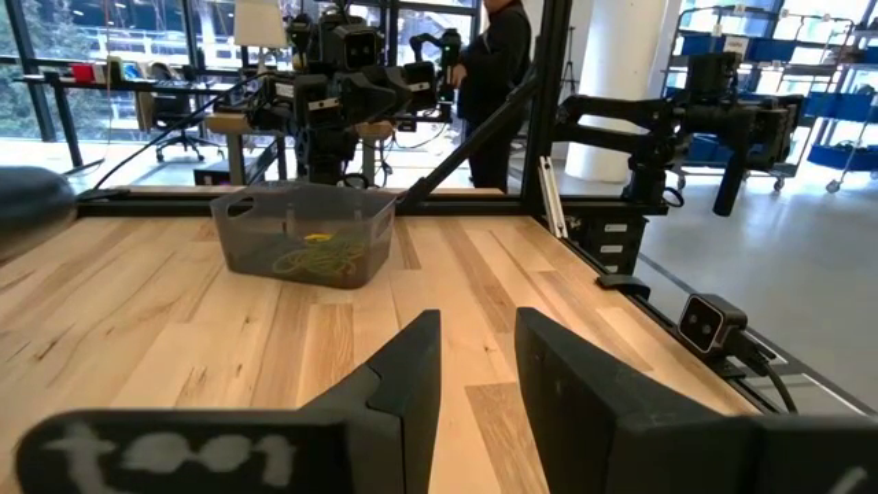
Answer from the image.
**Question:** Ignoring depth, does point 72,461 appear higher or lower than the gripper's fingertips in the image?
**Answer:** lower

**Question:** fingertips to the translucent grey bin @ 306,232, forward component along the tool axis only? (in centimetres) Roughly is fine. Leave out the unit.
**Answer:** 40

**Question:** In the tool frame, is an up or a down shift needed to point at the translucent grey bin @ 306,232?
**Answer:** down

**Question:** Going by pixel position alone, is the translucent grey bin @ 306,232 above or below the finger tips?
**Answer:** above

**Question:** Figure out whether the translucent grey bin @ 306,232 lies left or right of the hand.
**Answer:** left

